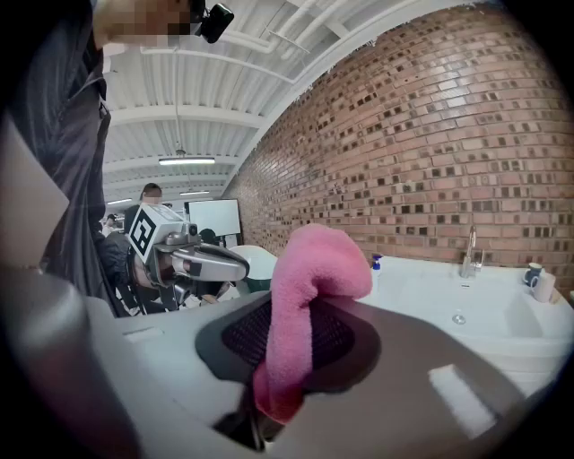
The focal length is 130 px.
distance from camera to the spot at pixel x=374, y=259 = 82.5 cm
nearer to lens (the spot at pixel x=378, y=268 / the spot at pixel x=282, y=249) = The spot at pixel x=378, y=268
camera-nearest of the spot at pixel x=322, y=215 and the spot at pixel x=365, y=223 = The spot at pixel x=365, y=223
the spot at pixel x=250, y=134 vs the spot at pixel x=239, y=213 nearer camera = The spot at pixel x=250, y=134
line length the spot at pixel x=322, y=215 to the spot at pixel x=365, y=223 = 40.1 cm
